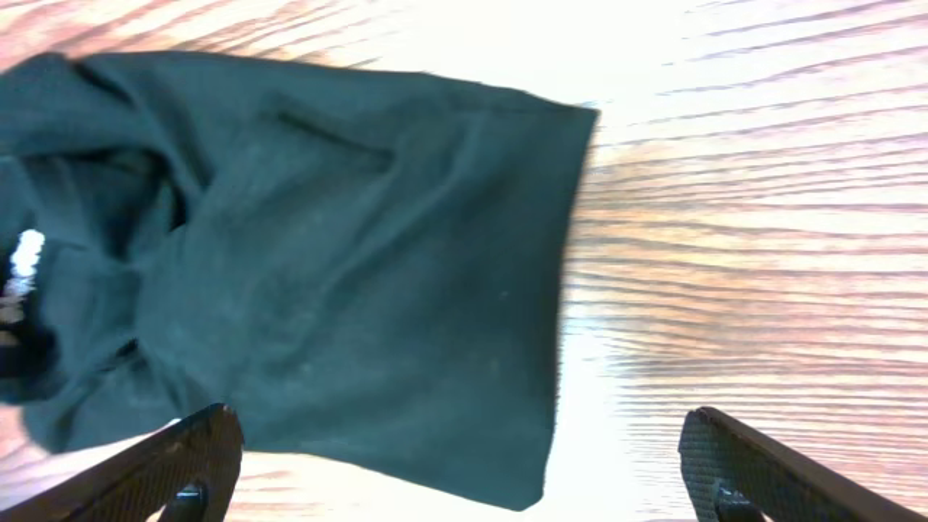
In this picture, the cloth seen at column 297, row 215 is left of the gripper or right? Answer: Left
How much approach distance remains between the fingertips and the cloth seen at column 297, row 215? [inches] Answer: Roughly 5.2 inches
